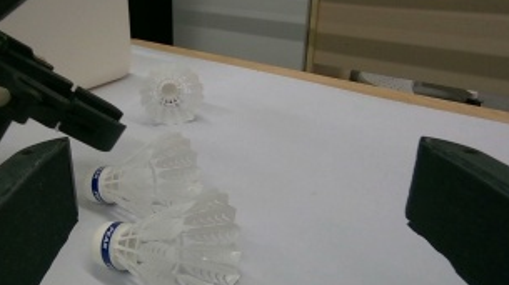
> Could a parallel gripper set to 0.03 m close around the shuttlecock at (172, 90)? Yes or no?
no
